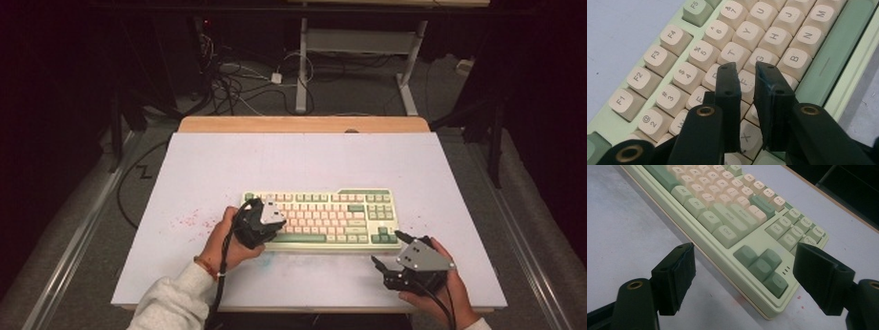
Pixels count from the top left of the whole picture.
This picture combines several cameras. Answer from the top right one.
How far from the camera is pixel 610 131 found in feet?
0.458

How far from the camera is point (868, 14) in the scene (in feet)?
0.441

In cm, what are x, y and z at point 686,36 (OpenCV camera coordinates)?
(-3.4, -3.3, 15.3)

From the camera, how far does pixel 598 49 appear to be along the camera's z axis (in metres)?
0.220

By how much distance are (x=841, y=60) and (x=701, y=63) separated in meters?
0.088

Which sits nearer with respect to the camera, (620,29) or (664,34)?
(664,34)

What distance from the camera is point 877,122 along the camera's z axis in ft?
0.426

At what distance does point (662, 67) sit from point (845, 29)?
12.3 cm

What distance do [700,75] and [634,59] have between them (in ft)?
0.323

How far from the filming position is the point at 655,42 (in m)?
0.157

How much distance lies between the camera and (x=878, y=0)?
0.463 ft

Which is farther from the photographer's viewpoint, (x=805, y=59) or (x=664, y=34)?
(x=664, y=34)

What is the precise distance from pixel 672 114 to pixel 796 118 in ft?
0.283

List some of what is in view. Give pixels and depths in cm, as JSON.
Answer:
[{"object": "keyboard", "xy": [771, 21], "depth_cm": 14.9}]

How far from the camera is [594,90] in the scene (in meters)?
0.198

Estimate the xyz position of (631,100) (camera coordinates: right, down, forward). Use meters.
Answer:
(-0.067, 0.012, 0.136)

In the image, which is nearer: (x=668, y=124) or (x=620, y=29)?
(x=668, y=124)

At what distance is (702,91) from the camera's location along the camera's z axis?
0.133 meters
